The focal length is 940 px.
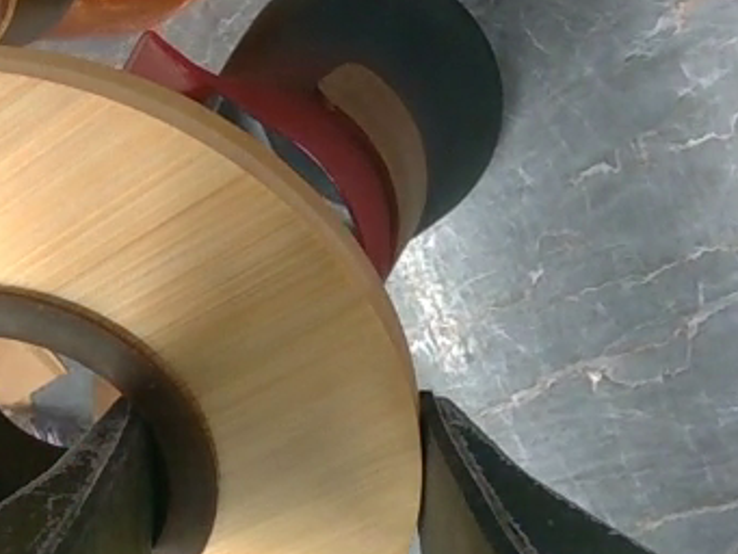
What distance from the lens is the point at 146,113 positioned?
4.24 inches

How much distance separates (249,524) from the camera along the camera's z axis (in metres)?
0.136

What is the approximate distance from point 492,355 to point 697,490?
9.1 cm

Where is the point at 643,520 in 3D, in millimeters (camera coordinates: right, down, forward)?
(105, 94, 365)

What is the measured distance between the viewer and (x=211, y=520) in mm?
135

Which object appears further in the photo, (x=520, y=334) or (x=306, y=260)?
(x=520, y=334)

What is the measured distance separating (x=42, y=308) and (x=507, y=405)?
0.857ft

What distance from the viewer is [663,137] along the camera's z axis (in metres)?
0.300

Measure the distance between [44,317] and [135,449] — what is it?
21 mm

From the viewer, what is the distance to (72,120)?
10.8cm

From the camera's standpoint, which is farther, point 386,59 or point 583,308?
point 583,308

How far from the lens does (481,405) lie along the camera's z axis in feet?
1.185

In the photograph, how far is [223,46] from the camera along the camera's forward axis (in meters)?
0.326

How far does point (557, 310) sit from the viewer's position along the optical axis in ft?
1.102

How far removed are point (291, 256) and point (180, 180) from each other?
16mm

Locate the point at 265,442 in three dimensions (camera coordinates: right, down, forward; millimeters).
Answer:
(-15, 23, 129)

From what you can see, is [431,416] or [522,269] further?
[522,269]

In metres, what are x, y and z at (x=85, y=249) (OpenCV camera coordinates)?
(-0.036, -0.003, 0.116)

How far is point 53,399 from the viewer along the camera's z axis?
42.1 cm

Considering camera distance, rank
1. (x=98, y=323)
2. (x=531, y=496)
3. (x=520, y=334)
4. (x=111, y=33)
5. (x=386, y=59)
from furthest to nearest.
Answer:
(x=520, y=334) > (x=111, y=33) > (x=386, y=59) > (x=98, y=323) > (x=531, y=496)

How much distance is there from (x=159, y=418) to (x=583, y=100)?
0.213m

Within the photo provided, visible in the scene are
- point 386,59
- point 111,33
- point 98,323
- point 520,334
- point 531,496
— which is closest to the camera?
point 531,496

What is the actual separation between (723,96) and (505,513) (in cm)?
23.0
